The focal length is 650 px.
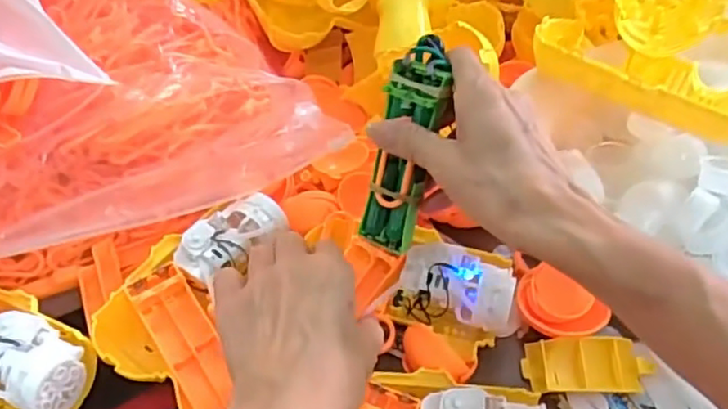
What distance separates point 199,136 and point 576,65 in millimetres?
249

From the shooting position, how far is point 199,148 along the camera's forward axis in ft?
1.453

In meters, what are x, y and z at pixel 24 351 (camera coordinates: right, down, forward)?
(-0.186, 0.081, 0.355)

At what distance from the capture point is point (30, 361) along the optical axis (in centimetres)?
34.6

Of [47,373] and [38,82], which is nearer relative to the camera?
[47,373]

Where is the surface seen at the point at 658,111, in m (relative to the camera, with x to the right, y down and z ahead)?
(0.168, -0.053, 0.369)

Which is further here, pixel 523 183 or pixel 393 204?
pixel 393 204

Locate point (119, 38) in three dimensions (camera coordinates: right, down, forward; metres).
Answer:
(-0.169, -0.115, 0.446)

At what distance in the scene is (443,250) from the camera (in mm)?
398

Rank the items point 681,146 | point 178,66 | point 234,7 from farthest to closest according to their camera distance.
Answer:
point 234,7
point 178,66
point 681,146

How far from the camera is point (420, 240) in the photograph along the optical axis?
1.353ft

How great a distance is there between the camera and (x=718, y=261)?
36.7 centimetres

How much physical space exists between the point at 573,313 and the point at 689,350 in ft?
0.415

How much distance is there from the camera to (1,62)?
398 millimetres

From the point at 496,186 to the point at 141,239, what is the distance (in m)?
0.272

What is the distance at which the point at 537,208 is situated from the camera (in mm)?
280

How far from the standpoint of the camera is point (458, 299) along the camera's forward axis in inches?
14.88

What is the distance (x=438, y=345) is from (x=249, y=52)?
0.844 ft

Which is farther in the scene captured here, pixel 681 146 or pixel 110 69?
pixel 110 69

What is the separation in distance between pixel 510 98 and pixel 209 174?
0.725ft

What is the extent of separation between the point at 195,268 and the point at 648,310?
0.259 meters

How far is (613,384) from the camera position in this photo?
1.232ft

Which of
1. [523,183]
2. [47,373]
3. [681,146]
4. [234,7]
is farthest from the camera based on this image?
[234,7]
